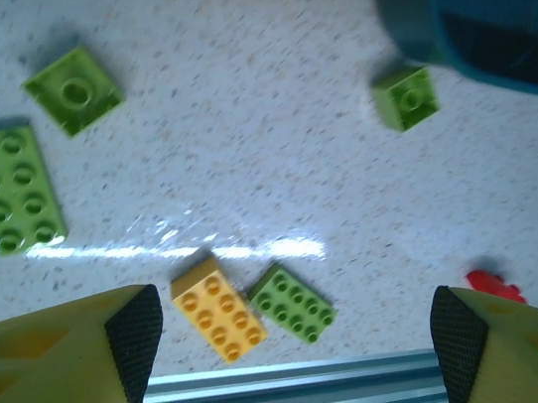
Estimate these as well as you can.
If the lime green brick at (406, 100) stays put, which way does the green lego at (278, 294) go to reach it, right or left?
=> right
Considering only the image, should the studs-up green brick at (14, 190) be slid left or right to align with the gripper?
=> right
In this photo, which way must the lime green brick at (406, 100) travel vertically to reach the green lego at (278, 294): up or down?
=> down
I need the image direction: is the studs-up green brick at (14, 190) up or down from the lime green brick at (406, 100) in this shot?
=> down
